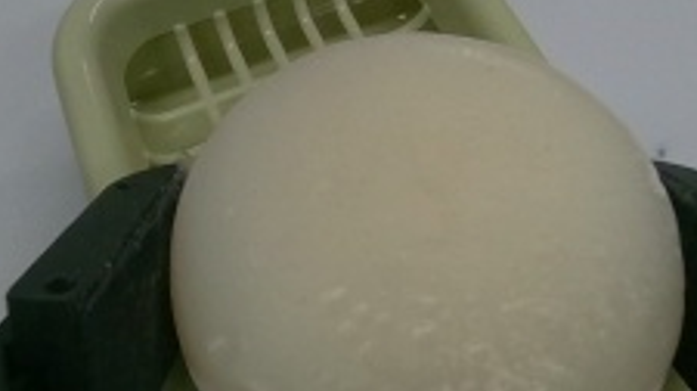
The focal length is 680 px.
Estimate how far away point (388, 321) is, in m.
0.071
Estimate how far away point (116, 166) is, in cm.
11.6
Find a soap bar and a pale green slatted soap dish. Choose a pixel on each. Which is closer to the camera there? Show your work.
Soap bar: at (429, 252), depth ≈ 7.4 cm
Pale green slatted soap dish: at (190, 23), depth ≈ 14.0 cm
Compare the depths: 7.4 < 14.0
Closer to the camera: soap bar
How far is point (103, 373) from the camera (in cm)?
6.9
